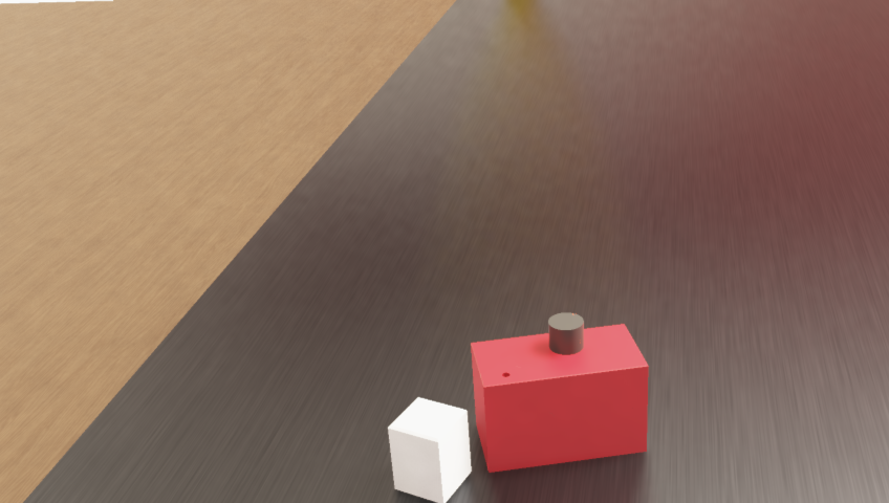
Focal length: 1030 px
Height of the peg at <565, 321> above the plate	0.7 in
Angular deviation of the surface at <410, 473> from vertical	0 deg
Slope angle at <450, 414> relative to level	1 deg
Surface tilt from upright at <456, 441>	0 deg
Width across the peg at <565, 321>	0.8 in
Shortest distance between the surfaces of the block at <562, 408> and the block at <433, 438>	0.4 in
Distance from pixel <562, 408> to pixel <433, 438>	3.2 in
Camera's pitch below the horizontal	26 deg
